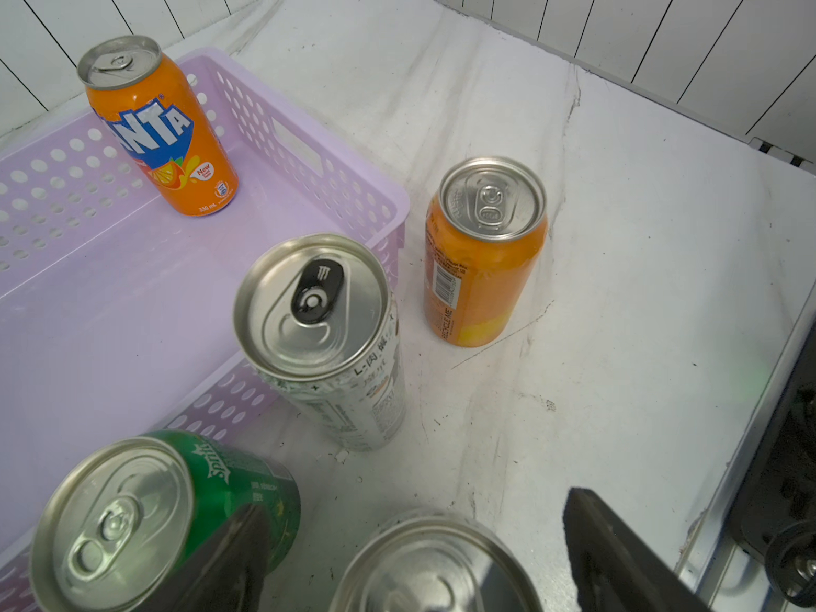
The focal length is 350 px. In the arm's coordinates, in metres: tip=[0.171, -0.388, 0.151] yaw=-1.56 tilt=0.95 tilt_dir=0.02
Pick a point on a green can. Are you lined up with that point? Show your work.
Green can: at (150, 495)
Where the gripper would land if lowered straight down: (399, 512)
Offset right in the image ≈ -0.085 m
Offset up in the image ≈ 0.006 m
Image right, in the arm's axes = (cos(yaw), sin(yaw)) = (cos(-1.56), sin(-1.56)) = (0.011, -1.000)
Image up, in the arm's axes = (-sin(yaw), cos(yaw)) = (1.000, 0.011)
Move = offset right * image right + offset up * image up = -0.085 * (0.011, -1.000) + 0.006 * (1.000, 0.011) = (0.005, 0.085) m
Goal = tip + move = (0.171, -0.388) + (0.005, 0.085) = (0.176, -0.303) m
Distance to move = sqrt(0.005^2 + 0.085^2) = 0.085 m
Lined up (within 0.02 m)? 0.085 >= 0.02, so no
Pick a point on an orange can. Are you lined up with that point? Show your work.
Orange can: at (139, 94)
Where the gripper would land if lowered straight down: (399, 512)
Offset right in the image ≈ -0.167 m
Offset up in the image ≈ 0.227 m
Image right, in the arm's axes = (cos(yaw), sin(yaw)) = (cos(-1.56), sin(-1.56)) = (0.011, -1.000)
Image up, in the arm's axes = (-sin(yaw), cos(yaw)) = (1.000, 0.011)
Move = offset right * image right + offset up * image up = -0.167 * (0.011, -1.000) + 0.227 * (1.000, 0.011) = (0.225, 0.169) m
Goal = tip + move = (0.171, -0.388) + (0.225, 0.169) = (0.396, -0.219) m
Distance to move = sqrt(0.225^2 + 0.169^2) = 0.281 m
Lined up (within 0.02 m)? 0.281 >= 0.02, so no
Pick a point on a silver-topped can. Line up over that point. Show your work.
Silver-topped can: at (314, 315)
Where the gripper would land if lowered straight down: (399, 512)
Offset right in the image ≈ -0.025 m
Offset up in the image ≈ 0.052 m
Image right, in the arm's axes = (cos(yaw), sin(yaw)) = (cos(-1.56), sin(-1.56)) = (0.011, -1.000)
Image up, in the arm's axes = (-sin(yaw), cos(yaw)) = (1.000, 0.011)
Move = offset right * image right + offset up * image up = -0.025 * (0.011, -1.000) + 0.052 * (1.000, 0.011) = (0.052, 0.026) m
Goal = tip + move = (0.171, -0.388) + (0.052, 0.026) = (0.223, -0.362) m
Distance to move = sqrt(0.052^2 + 0.026^2) = 0.058 m
Lined up before moving (within 0.02 m)? 0.058 >= 0.02, so no
